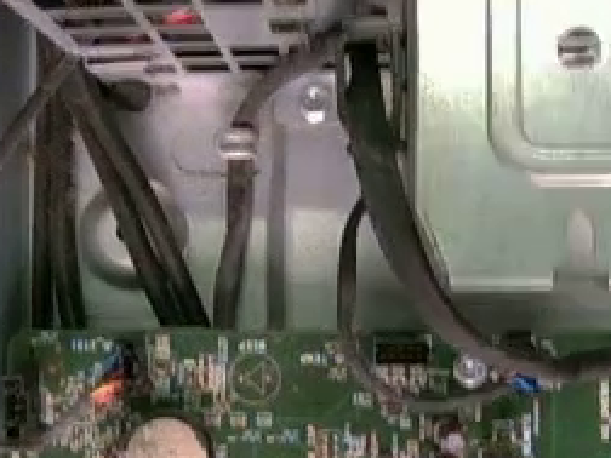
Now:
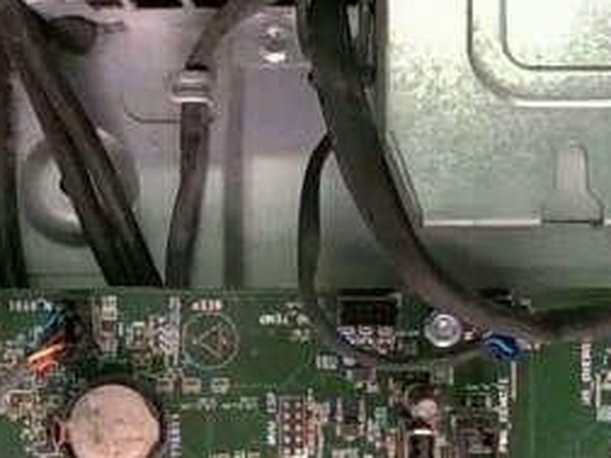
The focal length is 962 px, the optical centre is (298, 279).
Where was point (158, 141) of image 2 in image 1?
[207, 192]
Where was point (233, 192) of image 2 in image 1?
[276, 238]
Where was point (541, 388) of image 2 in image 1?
[563, 424]
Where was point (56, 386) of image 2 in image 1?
[114, 419]
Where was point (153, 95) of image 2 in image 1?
[202, 150]
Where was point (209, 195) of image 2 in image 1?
[254, 241]
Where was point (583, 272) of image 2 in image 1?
[601, 316]
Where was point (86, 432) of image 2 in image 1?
out of view
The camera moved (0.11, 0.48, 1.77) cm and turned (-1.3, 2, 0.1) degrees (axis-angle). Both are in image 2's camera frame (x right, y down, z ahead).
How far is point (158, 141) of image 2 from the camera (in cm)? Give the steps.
Match in image 1: (207, 192)
Lens distortion: small
Corrected for the turn = (207, 192) rotated by (1.3, -2, -0.1) degrees = (173, 170)
Shift in y = 170 − 141 = 29 px
Pixels from centre = 170 − 279 = -109 px
Depth = (focal length × move down − pixels from centre × move ahead) ÷ shift = (962 × 0.48 − (-109) × 1.77) ÷ 29 = (461.76 − (-192.93)) ÷ 29 = 654.69 ÷ 29 = 22.6 cm
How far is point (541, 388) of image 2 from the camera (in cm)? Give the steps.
Match in image 1: (563, 424)
Lens distortion: small
Corrected for the turn = (563, 424) rotated by (1.3, -2, -0.1) degrees = (527, 400)
Shift in x = 527 − 541 = -14 px
Pixels from centre = 527 − 298 = 229 px
Depth = (focal length × move right − pixels from centre × move ahead) ÷ shift = (962 × 0.11 − 229 × 1.77) ÷ (-14) = (105.82 − 405.33) ÷ (-14) = -299.51 ÷ (-14) = 21.4 cm
